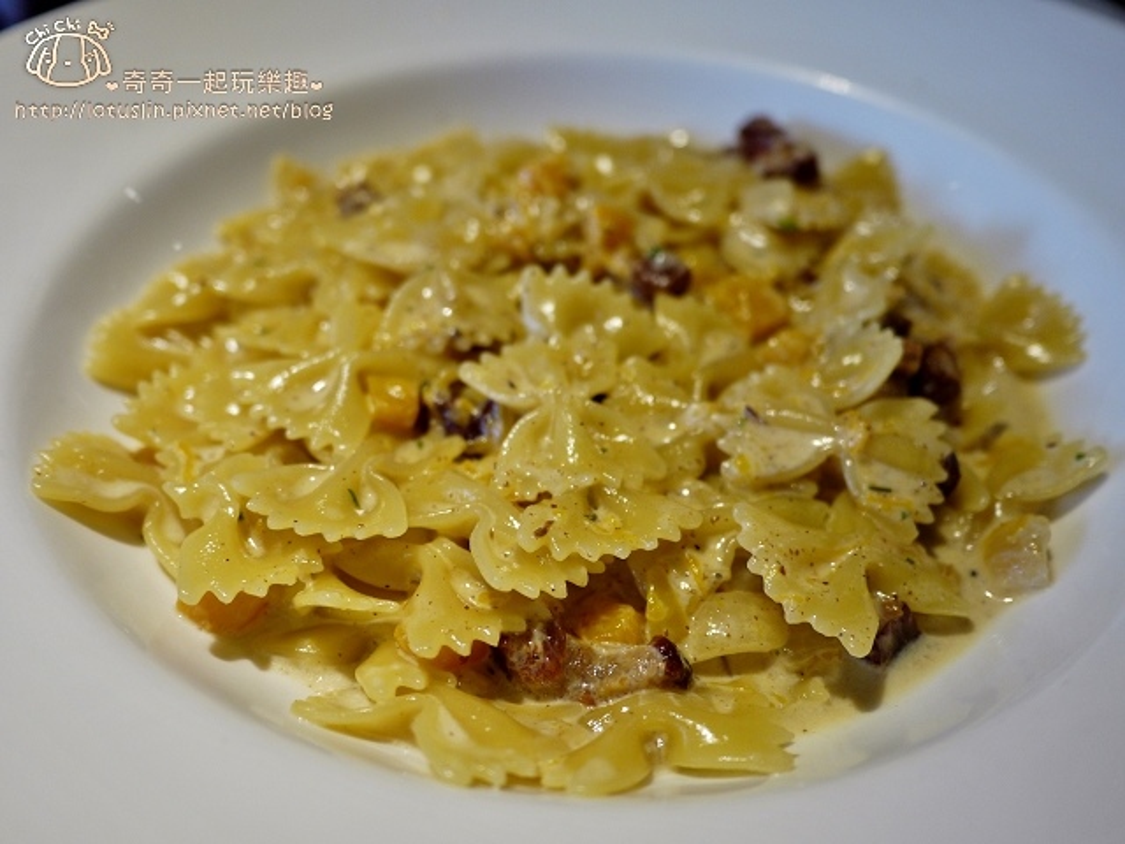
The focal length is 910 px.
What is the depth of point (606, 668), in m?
0.137
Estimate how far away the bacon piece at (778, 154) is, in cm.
22.8
